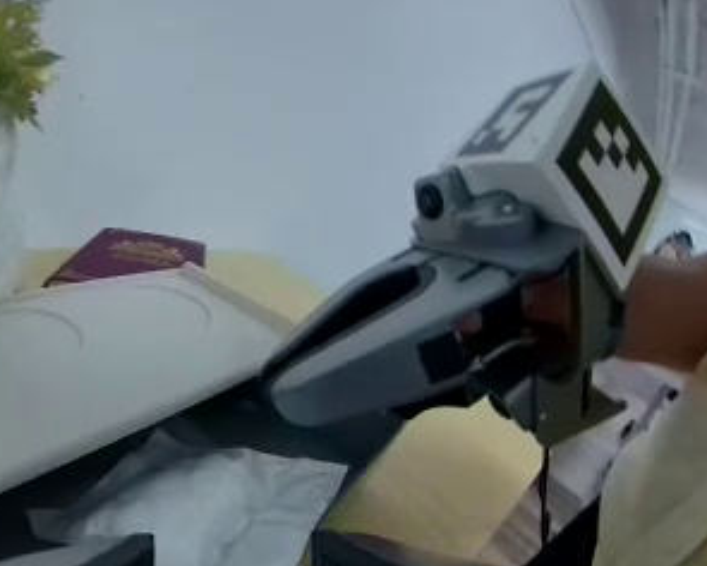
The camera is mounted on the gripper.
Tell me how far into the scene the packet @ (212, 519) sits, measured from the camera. 11.6 centimetres
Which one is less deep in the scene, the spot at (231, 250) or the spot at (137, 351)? the spot at (137, 351)
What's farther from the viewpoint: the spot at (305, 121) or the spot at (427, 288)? the spot at (305, 121)
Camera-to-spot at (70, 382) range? 13.1 centimetres
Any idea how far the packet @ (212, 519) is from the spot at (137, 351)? 10.7 centimetres
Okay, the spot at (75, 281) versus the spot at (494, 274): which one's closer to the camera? the spot at (494, 274)
